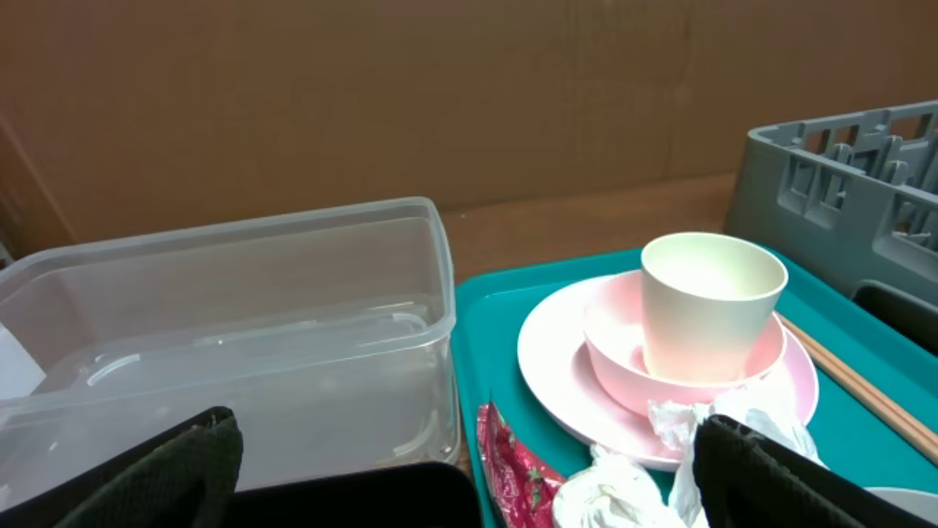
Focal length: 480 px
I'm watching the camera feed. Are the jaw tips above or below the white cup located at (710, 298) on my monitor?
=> Below.
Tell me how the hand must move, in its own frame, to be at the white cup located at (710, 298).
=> Right by 126 mm, down by 53 mm, forward by 145 mm.
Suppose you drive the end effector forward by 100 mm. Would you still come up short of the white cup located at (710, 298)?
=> Yes.
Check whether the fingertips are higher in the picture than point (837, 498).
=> Yes.
